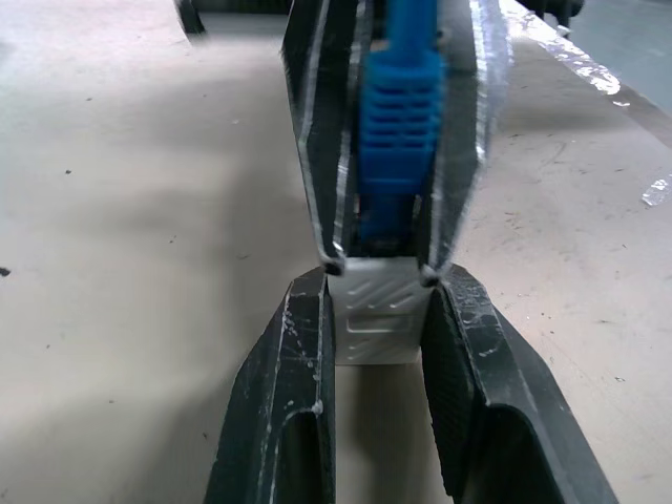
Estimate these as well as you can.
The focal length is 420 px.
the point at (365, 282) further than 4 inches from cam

No

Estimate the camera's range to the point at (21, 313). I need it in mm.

The point at (21, 313) sits about 98 millimeters away.

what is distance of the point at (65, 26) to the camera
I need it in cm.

Somewhere near 20.5 centimeters.

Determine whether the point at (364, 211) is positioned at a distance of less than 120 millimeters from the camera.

Yes

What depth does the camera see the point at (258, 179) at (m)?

It's 0.133 meters away.

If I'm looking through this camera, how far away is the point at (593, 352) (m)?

Approximately 0.096 meters.

